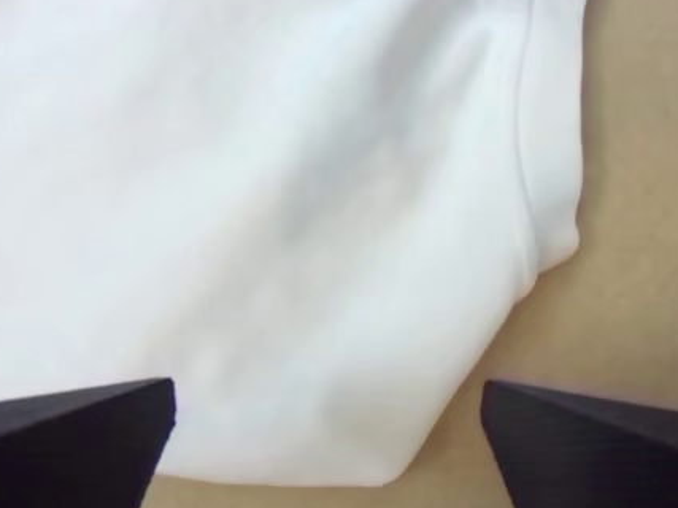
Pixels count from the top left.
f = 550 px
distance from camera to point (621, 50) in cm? 18.4
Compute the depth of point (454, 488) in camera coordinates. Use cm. 16.9
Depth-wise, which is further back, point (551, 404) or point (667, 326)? point (667, 326)
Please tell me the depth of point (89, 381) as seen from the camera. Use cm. 15.3
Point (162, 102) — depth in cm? 15.9
